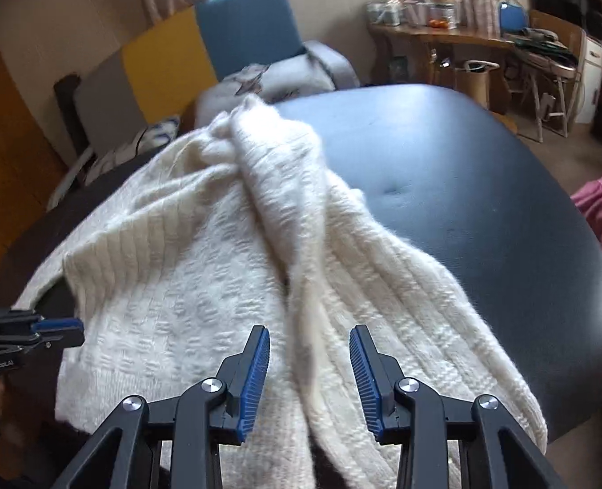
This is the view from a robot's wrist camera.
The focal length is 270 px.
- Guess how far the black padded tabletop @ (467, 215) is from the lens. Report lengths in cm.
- About 20.6 centimetres
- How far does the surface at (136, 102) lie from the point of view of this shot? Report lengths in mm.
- About 964 millimetres
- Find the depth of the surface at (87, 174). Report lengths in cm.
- About 90.5 centimetres
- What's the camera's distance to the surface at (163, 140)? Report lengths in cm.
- About 90.1 centimetres
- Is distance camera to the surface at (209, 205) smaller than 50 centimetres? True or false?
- True
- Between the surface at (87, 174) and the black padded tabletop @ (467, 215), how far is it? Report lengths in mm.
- About 1318 millimetres
